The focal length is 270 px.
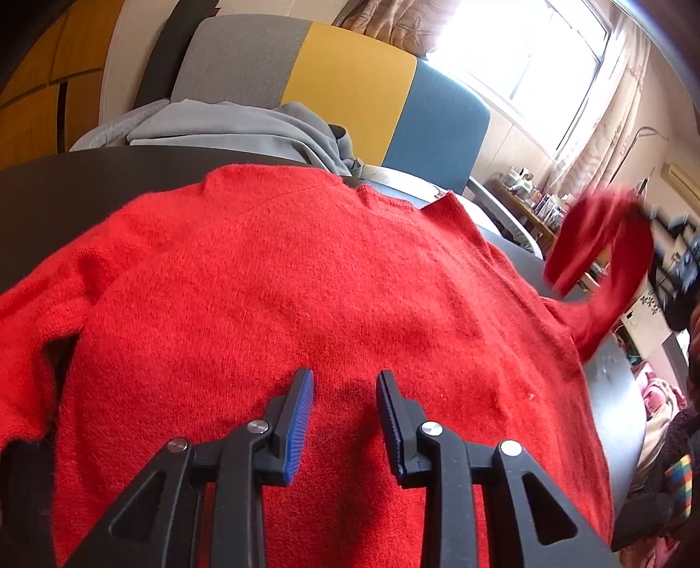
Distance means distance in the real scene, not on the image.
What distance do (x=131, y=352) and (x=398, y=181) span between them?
0.755 meters

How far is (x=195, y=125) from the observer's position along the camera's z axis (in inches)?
17.55

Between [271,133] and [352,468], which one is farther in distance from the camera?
[271,133]

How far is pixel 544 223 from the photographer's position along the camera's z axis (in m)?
1.001

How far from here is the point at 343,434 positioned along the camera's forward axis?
108mm

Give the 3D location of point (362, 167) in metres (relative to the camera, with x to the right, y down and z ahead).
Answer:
(0.056, -0.414, 0.743)

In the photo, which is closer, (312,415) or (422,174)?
(312,415)

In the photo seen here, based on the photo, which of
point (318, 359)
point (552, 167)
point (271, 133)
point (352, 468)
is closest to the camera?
point (352, 468)

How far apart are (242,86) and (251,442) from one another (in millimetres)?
908

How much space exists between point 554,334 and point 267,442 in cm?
29.0

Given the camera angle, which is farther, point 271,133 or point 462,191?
point 462,191

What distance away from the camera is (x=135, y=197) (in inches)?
7.27

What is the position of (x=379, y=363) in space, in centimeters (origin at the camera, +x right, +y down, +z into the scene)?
(1.9, 3.2, 13.8)

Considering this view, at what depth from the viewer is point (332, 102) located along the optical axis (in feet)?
2.165

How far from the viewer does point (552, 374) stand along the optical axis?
0.613ft

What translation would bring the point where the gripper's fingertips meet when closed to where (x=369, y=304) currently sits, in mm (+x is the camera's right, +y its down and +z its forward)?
(16, -34, 33)

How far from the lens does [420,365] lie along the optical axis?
145mm

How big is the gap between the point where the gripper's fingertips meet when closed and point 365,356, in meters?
0.015

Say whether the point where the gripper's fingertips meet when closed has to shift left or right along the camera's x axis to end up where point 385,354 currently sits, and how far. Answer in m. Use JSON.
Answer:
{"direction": "right", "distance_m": 0.022}

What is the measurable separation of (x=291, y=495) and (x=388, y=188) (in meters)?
0.405

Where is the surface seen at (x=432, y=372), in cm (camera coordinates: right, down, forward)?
(4.9, 3.9, 14.2)

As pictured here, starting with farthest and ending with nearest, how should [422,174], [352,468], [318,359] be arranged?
[422,174] → [318,359] → [352,468]

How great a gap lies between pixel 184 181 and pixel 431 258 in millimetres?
262

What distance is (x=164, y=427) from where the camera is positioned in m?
0.082

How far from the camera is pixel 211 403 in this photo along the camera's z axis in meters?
0.097

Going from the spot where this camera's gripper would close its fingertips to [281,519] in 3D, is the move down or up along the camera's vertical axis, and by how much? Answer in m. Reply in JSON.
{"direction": "down", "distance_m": 0.048}

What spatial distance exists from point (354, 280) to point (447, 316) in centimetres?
7.2
